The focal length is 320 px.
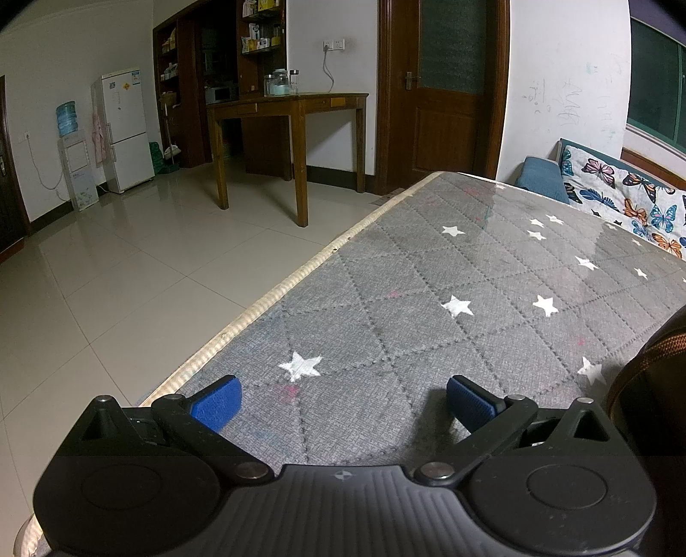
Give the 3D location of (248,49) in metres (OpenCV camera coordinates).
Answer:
(-0.836, -2.206, 2.040)

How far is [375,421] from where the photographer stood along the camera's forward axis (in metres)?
0.14

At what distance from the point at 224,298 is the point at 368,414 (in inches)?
49.24

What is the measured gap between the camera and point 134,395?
87.4 cm

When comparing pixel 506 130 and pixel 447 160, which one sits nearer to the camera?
pixel 506 130

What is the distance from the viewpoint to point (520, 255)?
0.27m

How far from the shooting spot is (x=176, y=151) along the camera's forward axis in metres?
3.08

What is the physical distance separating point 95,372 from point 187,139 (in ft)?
10.16

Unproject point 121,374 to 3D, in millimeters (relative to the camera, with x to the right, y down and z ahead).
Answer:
(-817, 272, 934)

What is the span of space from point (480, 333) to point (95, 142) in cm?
390.2

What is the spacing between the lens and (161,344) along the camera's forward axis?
1062 millimetres

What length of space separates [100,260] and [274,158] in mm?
1634

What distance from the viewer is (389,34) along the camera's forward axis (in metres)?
1.49

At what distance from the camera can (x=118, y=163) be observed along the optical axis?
8.001ft

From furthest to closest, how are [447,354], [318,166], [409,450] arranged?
[318,166] → [447,354] → [409,450]

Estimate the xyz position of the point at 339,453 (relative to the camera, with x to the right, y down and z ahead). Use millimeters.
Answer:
(-2, 66, 127)

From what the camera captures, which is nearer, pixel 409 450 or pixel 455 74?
pixel 409 450

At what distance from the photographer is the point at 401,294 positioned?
217mm

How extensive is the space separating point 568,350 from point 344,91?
7.589 feet

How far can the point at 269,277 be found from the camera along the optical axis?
1.40 metres

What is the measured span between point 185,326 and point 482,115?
2115 mm

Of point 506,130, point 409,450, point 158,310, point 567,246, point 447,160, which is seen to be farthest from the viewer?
point 447,160

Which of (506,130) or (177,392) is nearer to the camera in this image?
(177,392)
